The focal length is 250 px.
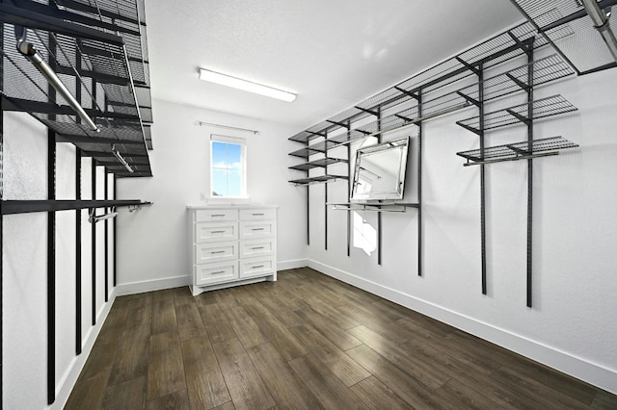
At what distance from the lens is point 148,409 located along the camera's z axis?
4.54 ft

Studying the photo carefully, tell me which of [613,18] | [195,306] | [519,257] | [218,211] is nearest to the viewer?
[613,18]

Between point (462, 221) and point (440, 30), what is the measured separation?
5.21ft

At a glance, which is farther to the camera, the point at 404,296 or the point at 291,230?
the point at 291,230

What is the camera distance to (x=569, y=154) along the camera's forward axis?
1.68 metres

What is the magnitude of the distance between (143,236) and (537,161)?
417 cm

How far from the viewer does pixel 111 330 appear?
2234mm

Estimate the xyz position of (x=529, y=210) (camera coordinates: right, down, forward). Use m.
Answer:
(1.62, 0.04, 1.84)

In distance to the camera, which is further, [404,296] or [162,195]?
[162,195]

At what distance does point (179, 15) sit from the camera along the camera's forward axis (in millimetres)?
1847

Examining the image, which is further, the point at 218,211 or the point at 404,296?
the point at 218,211

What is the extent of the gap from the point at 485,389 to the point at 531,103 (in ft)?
6.26

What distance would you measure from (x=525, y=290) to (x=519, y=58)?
176cm

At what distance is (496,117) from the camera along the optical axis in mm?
2002

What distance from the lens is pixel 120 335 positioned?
7.08 ft

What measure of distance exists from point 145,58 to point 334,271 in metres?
3.32

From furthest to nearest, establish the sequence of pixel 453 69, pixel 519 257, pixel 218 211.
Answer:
pixel 218 211, pixel 453 69, pixel 519 257

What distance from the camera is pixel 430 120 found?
2523mm

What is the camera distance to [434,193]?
249 cm

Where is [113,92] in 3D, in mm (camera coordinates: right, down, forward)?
(-964, -555, 1239)

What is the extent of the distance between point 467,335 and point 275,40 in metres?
2.99

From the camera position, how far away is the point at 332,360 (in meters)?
1.80

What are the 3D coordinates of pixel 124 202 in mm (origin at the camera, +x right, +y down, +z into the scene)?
(-1066, -14, 1456)
